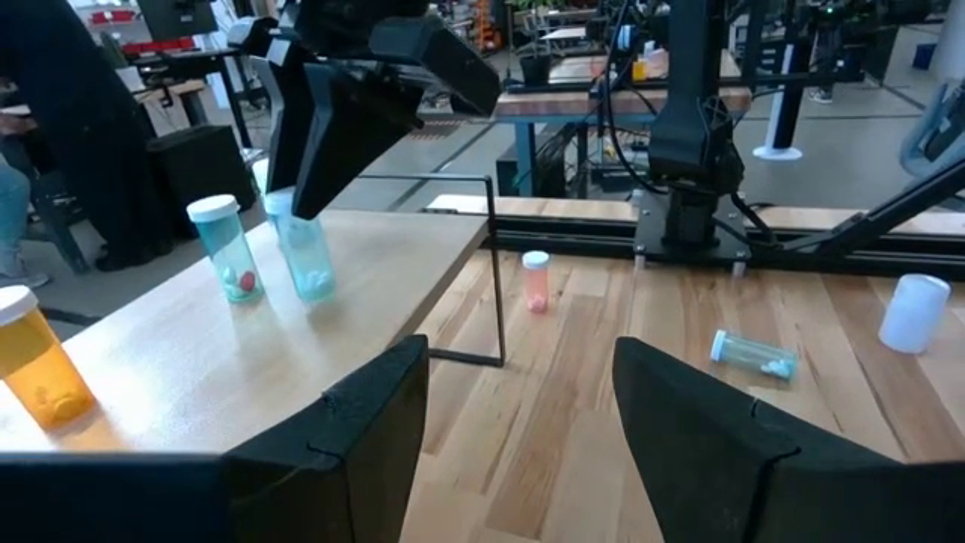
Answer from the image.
1. To shift the view from the orange bottle at <38, 371> toward the white cap at <213, 208>, should the camera pan left or right?
right
2. To make space for a caption beside the orange bottle at <38, 371>, away from the white cap at <213, 208>, should the image be padded on the right or left edge?
left
3. If the image is read out row by row starting from the top, is the orange bottle at <38, 371> reached before the white cap at <213, 208>?
no
